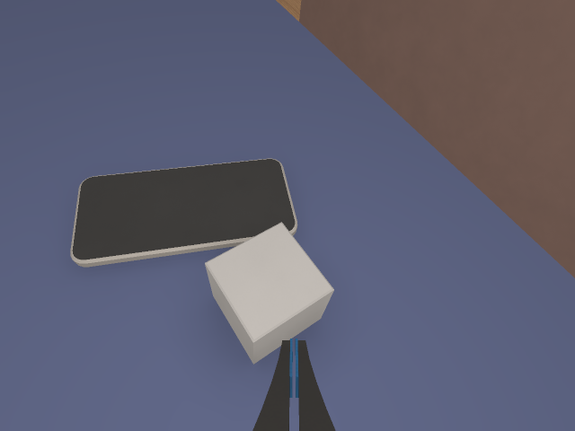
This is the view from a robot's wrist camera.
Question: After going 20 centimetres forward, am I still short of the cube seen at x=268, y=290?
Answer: no

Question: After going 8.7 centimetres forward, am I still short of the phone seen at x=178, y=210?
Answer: yes

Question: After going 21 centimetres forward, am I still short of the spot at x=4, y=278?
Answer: no

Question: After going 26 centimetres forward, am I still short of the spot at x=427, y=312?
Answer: no

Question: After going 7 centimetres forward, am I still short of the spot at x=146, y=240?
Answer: yes

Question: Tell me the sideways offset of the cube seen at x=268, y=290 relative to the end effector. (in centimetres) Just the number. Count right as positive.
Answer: -1.3

